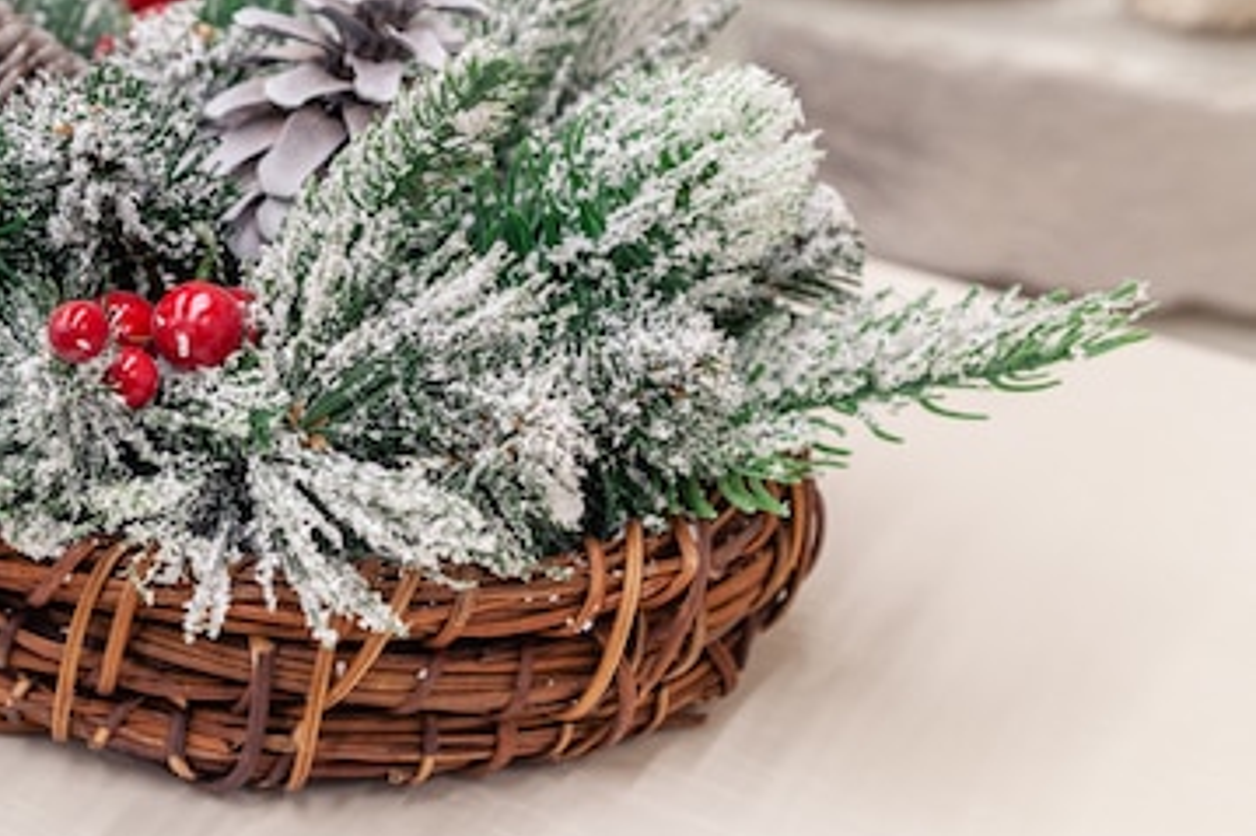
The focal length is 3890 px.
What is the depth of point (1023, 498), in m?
0.929
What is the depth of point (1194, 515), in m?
0.920
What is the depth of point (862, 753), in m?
0.826
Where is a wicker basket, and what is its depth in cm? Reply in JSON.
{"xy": [222, 687], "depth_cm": 79.9}
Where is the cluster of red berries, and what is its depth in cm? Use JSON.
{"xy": [148, 334], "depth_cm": 79.4}
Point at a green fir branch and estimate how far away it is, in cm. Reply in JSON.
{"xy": [928, 351], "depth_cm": 80.5}
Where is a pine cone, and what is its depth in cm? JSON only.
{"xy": [327, 71], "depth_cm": 84.1}
